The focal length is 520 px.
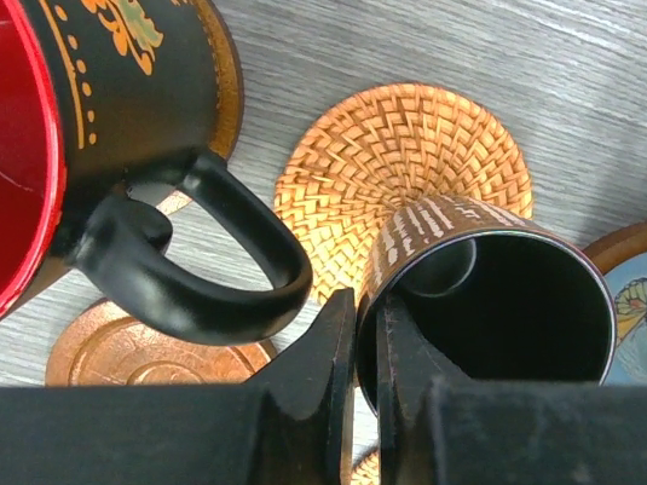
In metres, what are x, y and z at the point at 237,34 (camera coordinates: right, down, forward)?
(-0.032, -0.080, 0.203)

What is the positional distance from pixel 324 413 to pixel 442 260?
0.14m

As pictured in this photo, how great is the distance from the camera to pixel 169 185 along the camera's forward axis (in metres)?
0.18

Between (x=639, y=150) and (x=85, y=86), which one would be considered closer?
(x=85, y=86)

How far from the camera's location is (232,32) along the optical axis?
0.667 ft

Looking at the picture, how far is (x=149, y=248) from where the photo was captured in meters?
0.12

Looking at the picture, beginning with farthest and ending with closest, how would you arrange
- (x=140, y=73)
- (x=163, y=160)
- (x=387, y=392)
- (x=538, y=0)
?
(x=538, y=0), (x=163, y=160), (x=140, y=73), (x=387, y=392)

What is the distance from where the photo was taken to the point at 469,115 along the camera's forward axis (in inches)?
7.93

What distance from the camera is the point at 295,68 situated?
0.21 metres

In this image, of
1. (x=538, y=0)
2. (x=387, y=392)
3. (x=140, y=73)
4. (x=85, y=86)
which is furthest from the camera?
(x=538, y=0)

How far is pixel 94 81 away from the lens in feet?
0.34

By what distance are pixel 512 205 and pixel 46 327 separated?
21.6 centimetres

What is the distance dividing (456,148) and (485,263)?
0.156 feet

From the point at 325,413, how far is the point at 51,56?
7.5 cm

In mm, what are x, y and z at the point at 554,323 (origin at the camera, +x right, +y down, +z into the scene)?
(69, 24, 150)

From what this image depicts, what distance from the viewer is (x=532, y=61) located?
0.20 meters

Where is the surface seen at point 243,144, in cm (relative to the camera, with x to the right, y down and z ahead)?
(-3.2, -4.0, 21.8)

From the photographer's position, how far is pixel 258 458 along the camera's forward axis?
0.04 metres

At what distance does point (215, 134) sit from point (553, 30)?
13.5 centimetres

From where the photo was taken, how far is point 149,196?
154 mm

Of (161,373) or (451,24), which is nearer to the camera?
(451,24)

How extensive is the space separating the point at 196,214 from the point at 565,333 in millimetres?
154

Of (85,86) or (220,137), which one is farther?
(220,137)
